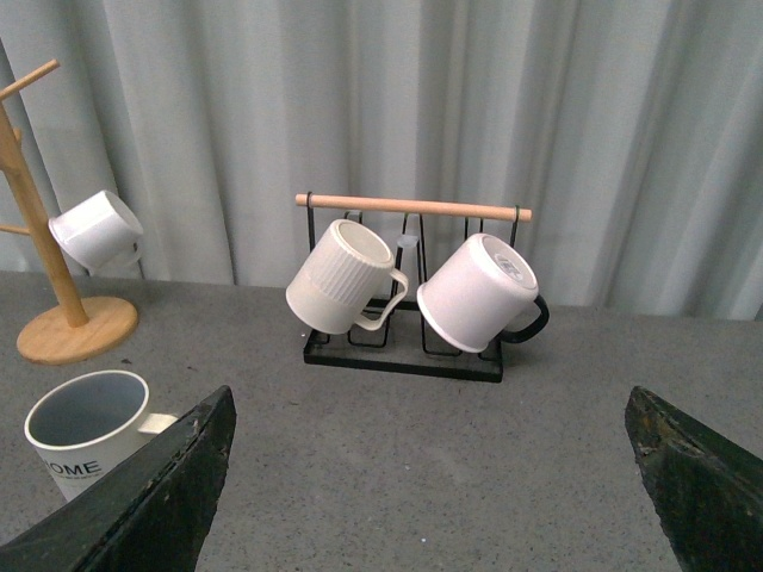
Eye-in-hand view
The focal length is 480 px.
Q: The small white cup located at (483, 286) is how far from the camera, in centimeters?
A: Around 43.7 centimeters.
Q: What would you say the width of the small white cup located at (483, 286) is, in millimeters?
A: Around 114 millimeters.
